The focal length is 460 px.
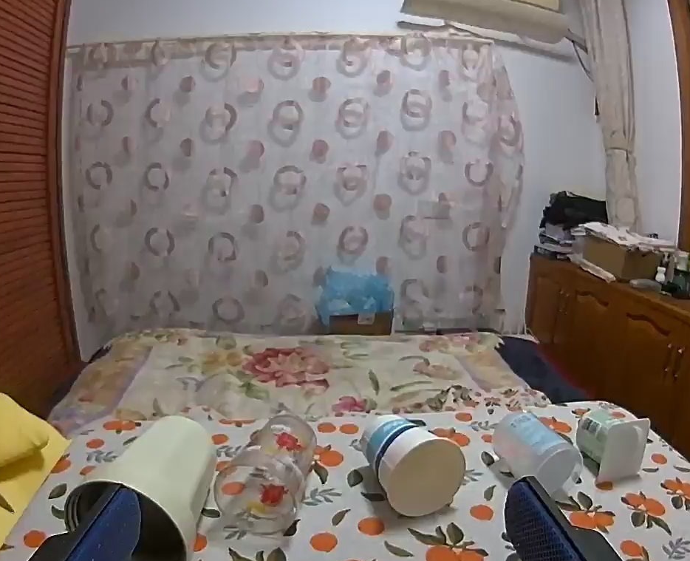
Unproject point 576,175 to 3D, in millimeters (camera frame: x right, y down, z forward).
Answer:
(1322, -647, 2341)

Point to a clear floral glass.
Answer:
[270,475]

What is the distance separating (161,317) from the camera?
221.2 centimetres

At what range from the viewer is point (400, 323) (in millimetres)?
2353

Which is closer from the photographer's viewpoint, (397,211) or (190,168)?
(190,168)

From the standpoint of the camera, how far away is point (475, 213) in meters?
2.29

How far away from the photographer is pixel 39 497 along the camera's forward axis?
12.29 inches

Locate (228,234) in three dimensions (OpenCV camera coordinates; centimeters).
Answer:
(-56.8, -23.5, 219.5)

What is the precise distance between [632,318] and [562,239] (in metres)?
0.71

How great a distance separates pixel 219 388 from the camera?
116.9cm

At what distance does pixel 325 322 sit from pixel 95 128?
5.082ft

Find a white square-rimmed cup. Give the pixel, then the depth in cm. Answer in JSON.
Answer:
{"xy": [617, 446], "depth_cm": 36.6}

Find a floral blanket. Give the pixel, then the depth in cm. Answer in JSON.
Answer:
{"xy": [310, 372], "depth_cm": 130.3}

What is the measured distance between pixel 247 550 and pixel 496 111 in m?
2.39

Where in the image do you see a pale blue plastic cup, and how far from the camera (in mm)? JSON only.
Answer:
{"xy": [535, 449], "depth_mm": 346}

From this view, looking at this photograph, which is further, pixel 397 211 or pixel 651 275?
pixel 397 211

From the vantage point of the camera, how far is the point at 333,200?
224.1 centimetres

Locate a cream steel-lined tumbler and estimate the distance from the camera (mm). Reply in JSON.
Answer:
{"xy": [151, 497], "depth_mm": 228}

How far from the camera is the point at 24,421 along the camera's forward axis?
1.672 ft

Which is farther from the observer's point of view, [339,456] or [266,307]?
[266,307]

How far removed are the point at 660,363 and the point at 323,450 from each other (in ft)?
4.99

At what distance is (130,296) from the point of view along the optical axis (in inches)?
85.41
